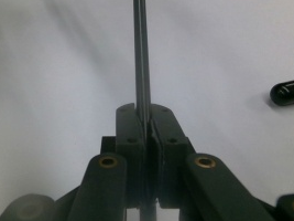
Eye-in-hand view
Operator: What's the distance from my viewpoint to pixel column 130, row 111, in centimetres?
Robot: Estimated at 10.8 centimetres.
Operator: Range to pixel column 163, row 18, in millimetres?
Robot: 258 millimetres.
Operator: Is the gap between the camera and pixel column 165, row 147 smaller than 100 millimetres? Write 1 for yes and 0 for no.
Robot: 1
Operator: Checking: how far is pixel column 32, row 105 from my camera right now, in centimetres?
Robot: The camera is 20.0 centimetres from pixel column 32, row 105.
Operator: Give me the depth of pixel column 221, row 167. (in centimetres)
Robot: It's about 7.1 centimetres away.
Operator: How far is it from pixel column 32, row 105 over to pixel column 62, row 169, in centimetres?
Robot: Just about 6.9 centimetres.
